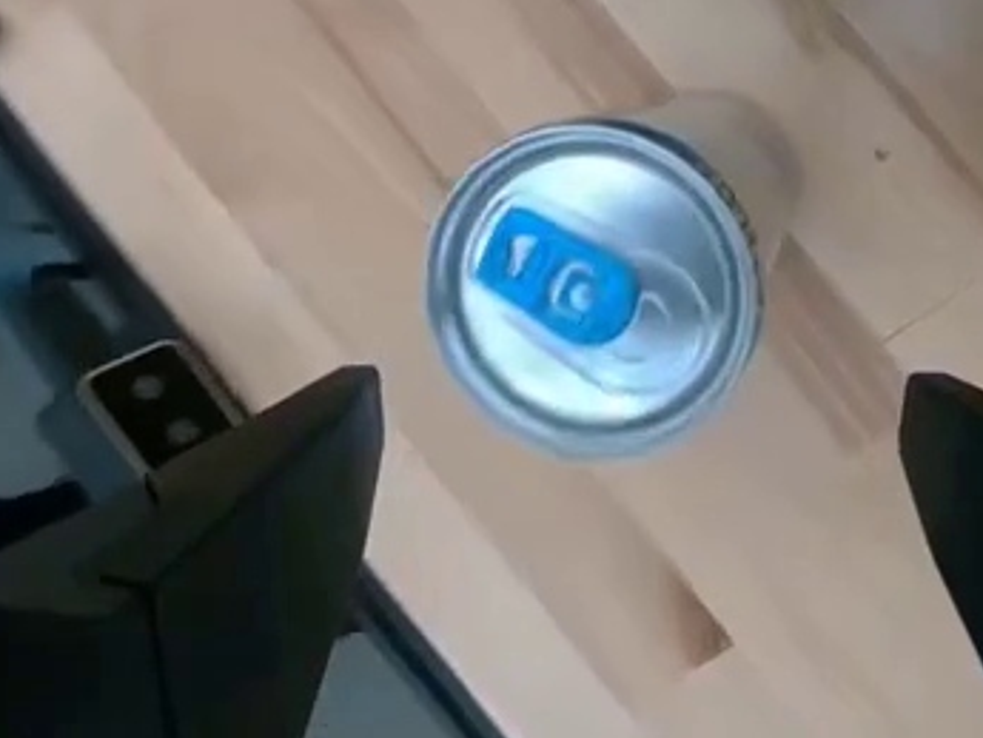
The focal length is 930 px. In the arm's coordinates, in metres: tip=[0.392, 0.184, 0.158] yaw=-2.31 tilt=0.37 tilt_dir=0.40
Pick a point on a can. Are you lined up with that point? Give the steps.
Can: at (616, 217)
Where the gripper would land: (694, 325)
Error right in the image ≈ -0.011 m
Error up in the image ≈ 0.015 m
Image right, in the arm's axes = (cos(yaw), sin(yaw)) = (cos(-2.31), sin(-2.31)) = (-0.674, -0.739)
Image up, in the arm's axes = (-sin(yaw), cos(yaw)) = (0.739, -0.674)
Move = error right × image right + error up × image up = -0.011 × (-0.674, -0.739) + 0.015 × (0.739, -0.674) = (0.018, -0.002) m
New position = tip + move = (0.392, 0.184) + (0.018, -0.002) = (0.410, 0.182) m
Distance to move = √(0.018² + (-0.002)²) = 0.018 m
Lined up (within 0.02 m)? 0.018 < 0.02, so yes
